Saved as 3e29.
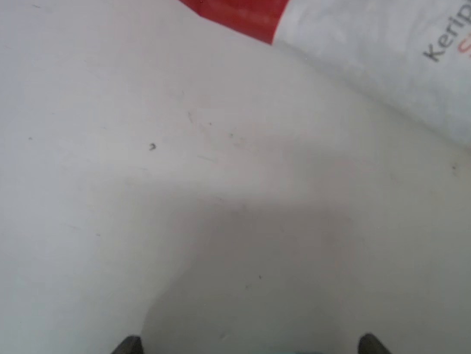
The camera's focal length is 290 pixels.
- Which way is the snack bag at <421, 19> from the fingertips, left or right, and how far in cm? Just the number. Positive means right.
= 5.3
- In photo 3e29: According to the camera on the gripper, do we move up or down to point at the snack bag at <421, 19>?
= up
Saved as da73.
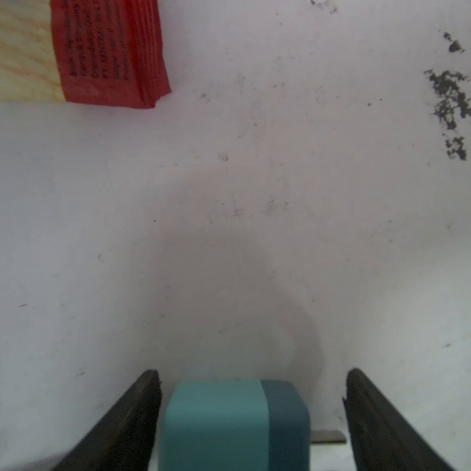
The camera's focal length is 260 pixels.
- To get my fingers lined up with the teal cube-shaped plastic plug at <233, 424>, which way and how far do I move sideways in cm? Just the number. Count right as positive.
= -0.5
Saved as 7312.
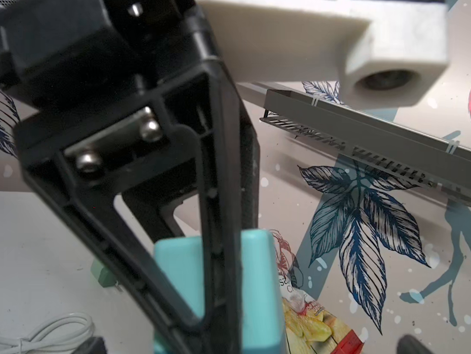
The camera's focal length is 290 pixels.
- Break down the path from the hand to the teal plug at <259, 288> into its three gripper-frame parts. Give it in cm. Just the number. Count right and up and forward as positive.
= (0.4, 1.9, 0.7)
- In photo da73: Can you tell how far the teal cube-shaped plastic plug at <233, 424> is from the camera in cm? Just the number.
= 7.7
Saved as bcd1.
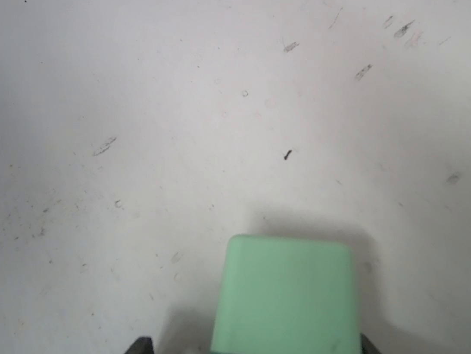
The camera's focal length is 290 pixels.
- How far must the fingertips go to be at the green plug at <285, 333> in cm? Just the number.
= 2.1
